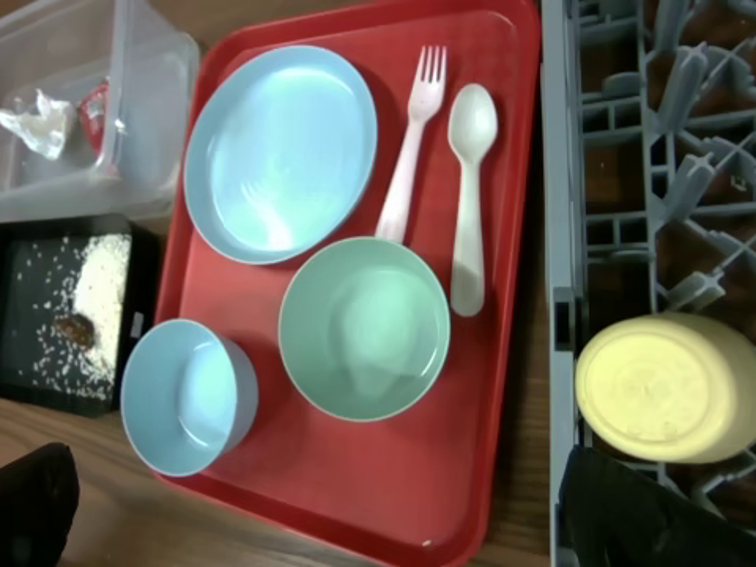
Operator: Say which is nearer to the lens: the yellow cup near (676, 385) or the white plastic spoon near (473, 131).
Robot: the yellow cup
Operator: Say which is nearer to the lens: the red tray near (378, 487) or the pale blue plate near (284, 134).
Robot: the red tray
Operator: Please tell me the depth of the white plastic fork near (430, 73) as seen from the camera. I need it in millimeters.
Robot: 379 mm
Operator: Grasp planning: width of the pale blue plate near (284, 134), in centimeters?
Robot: 18.5 cm
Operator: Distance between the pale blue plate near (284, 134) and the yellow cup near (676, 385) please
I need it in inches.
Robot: 13.3 in
